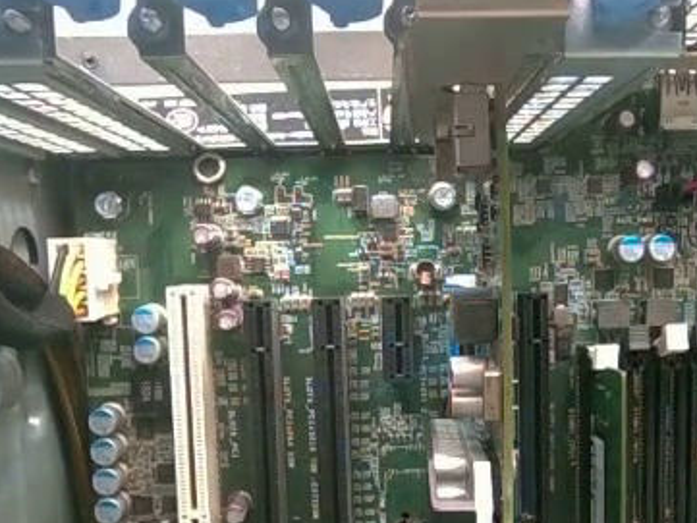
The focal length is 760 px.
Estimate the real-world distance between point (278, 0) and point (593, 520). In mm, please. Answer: 174 mm
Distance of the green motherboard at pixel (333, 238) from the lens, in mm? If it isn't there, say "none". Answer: 235 mm
